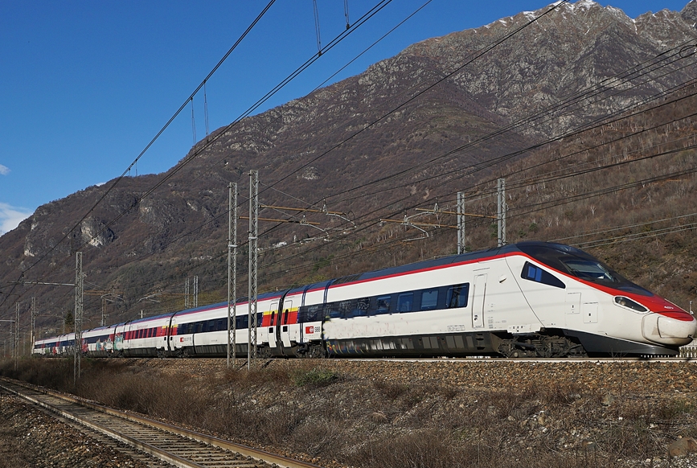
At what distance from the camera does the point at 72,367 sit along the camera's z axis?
50027mm

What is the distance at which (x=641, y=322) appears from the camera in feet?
59.4

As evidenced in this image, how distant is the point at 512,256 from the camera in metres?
21.1

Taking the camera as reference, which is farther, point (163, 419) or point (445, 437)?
point (163, 419)

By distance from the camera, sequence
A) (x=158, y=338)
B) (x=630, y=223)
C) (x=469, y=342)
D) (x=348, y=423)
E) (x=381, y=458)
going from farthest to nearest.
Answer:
(x=630, y=223), (x=158, y=338), (x=469, y=342), (x=348, y=423), (x=381, y=458)

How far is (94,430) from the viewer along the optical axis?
67.2ft

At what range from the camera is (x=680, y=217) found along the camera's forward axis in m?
64.3

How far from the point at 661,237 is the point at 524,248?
5454 cm

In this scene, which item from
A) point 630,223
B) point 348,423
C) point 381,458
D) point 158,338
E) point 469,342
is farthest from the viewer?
point 630,223

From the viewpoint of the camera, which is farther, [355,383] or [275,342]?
[275,342]

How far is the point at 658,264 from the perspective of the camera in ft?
215

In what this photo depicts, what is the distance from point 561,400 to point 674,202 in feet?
217

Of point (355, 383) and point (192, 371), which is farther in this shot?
point (192, 371)

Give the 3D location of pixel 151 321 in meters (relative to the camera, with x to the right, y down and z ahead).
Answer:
(-13.76, 6.10, 52.85)

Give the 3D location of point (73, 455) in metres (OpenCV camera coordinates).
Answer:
(-5.79, 4.66, 15.88)

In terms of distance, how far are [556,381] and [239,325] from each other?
23.6 metres

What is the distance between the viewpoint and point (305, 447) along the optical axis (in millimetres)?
17315

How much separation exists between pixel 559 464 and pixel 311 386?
13.3 m

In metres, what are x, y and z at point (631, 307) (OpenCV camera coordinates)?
(6.76, 1.76, 18.27)

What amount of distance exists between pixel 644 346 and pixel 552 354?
8.32ft

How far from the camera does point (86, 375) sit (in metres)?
43.1

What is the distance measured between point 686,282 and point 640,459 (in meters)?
55.0

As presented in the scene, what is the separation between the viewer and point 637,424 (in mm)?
13413
